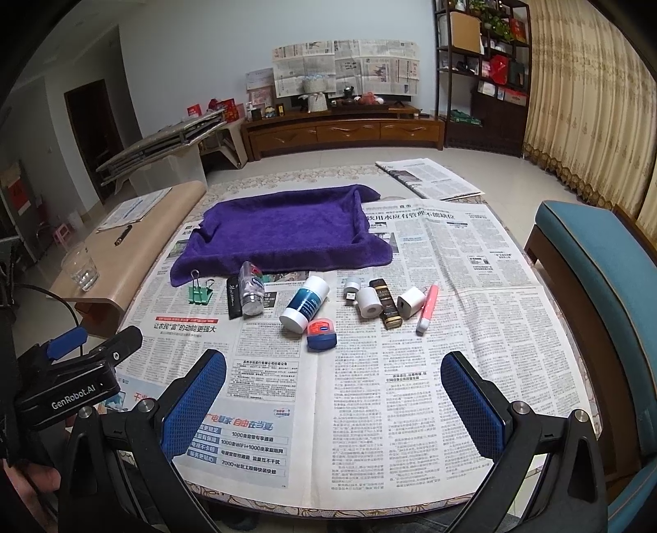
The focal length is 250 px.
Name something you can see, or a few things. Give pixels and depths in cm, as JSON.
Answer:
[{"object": "purple towel-lined tray", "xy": [282, 232], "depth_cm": 47.1}]

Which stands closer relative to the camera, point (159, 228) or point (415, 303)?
point (415, 303)

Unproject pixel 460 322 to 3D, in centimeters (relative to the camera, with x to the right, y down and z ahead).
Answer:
(16.9, 5.6, 30.5)

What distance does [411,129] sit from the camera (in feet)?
6.125

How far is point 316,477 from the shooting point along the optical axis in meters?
0.194

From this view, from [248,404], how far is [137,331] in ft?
0.524

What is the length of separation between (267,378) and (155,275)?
0.354 meters

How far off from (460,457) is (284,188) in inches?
26.10

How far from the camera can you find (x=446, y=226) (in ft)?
1.475

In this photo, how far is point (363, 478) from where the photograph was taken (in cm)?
19.0

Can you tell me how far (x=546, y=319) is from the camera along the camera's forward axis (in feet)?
0.924

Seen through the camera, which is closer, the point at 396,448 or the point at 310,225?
the point at 396,448

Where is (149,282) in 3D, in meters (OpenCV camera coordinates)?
(-0.374, 0.005, 0.418)

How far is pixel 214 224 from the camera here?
1.611 feet

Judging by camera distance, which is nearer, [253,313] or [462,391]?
[462,391]

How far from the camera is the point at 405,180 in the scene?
1.933 ft

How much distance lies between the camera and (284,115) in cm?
183.3

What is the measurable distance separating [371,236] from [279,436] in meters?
0.307
